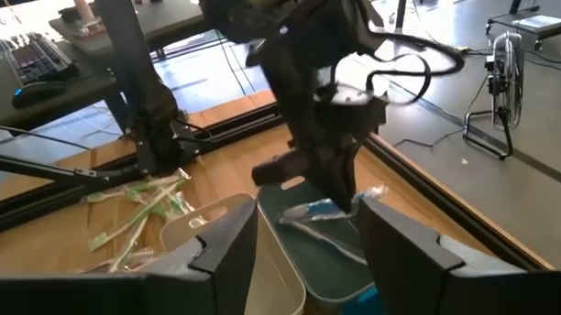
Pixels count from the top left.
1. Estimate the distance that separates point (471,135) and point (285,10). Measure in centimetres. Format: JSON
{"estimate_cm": 191.3}
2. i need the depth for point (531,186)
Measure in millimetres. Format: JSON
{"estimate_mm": 1472}
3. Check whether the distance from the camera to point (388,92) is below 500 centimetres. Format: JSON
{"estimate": true}
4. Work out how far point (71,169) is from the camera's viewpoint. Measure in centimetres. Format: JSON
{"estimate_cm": 55.4}
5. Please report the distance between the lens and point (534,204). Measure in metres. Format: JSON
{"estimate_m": 1.397}
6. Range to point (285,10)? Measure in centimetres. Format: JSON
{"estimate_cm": 28.6}
